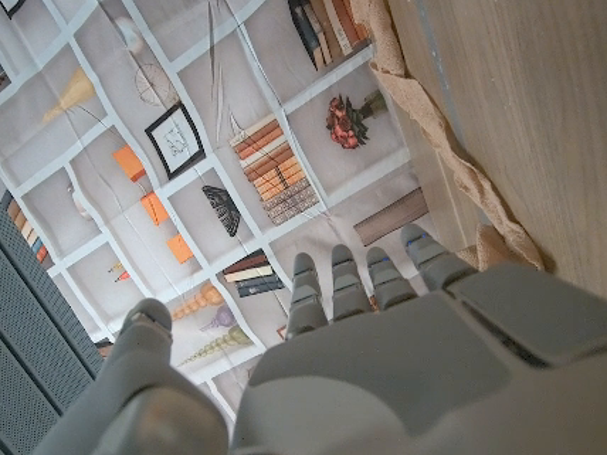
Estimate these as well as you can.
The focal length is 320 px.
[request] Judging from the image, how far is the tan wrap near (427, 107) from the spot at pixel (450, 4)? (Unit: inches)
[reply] They're about 5.2in apart.
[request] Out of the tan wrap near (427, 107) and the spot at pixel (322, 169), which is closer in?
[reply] I'd say the tan wrap near (427, 107).
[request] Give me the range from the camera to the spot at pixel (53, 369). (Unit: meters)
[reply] I'd estimate 1.279m.
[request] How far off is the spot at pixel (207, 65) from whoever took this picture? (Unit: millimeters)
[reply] Approximately 604mm.
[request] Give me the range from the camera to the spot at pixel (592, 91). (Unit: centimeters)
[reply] Around 16.5cm.
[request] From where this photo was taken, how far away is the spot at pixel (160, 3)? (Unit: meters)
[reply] It's 0.572m away.
